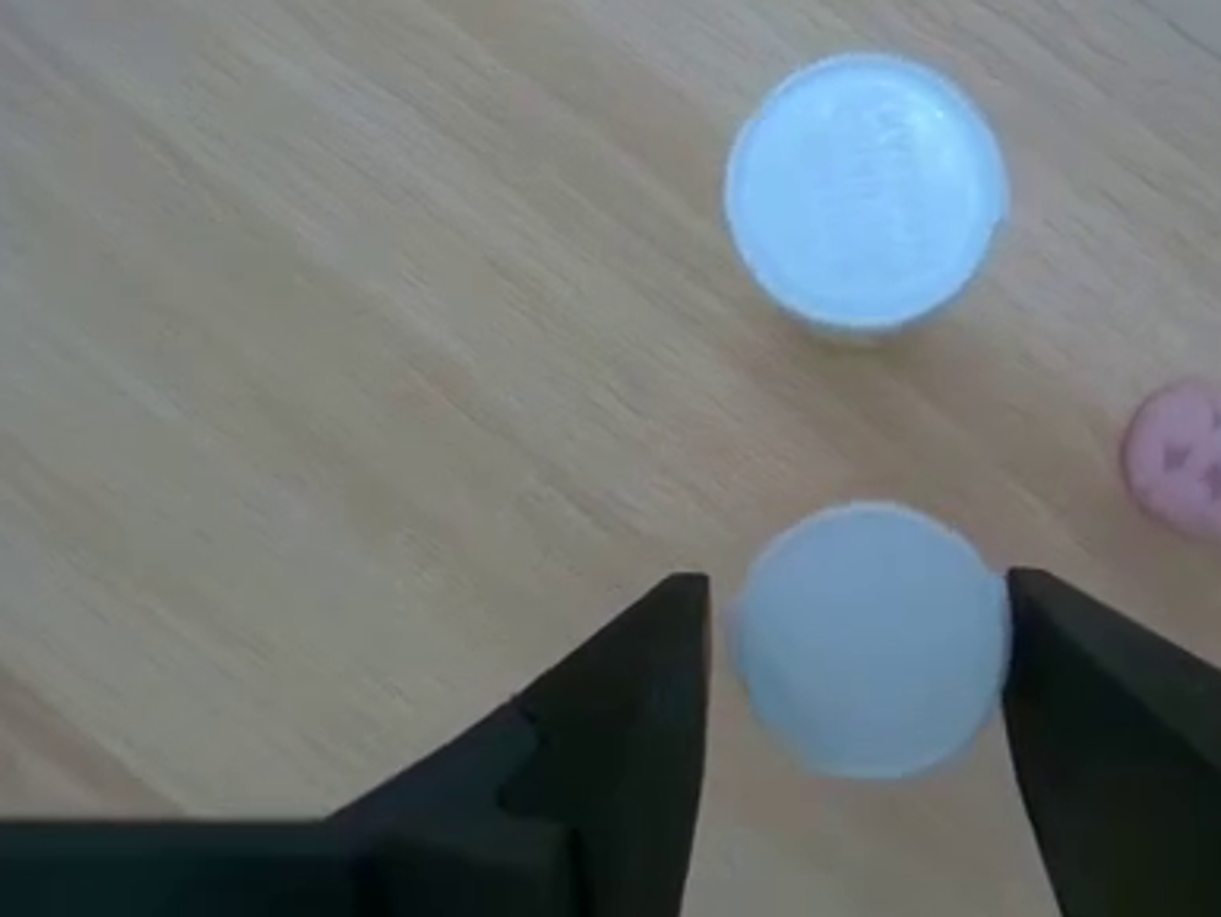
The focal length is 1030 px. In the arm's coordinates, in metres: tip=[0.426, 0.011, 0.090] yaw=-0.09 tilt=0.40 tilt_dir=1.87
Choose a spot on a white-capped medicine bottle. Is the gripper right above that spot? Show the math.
White-capped medicine bottle: pixel (868, 637)
Going straight down, the gripper lands at: (855, 614)
Offset right in the picture ≈ 0.002 m
Offset up in the picture ≈ 0.000 m
Picture right, in the arm's axes = (cos(yaw), sin(yaw)) = (cos(-0.09), sin(-0.09)) = (0.996, -0.090)
Picture up, in the arm's axes = (-sin(yaw), cos(yaw)) = (0.090, 0.996)
Move = offset right · picture right + offset up · picture up = 0.002 · (0.996, -0.090) + 0.000 · (0.090, 0.996) = (0.002, 0.000) m
Target = tip + move = (0.426, 0.011) + (0.002, 0.000) = (0.428, 0.011) m
Distance to move = √(0.002² + 0.000²) = 0.002 m
Lined up (within 0.02 m)? 0.002 < 0.02, so yes
